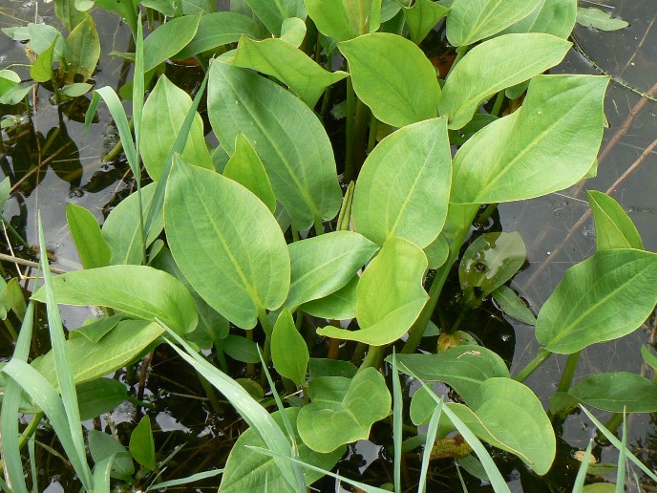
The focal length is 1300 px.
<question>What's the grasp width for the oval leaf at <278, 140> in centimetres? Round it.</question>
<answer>7 cm</answer>
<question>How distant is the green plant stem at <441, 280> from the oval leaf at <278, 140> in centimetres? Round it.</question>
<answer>15 cm</answer>
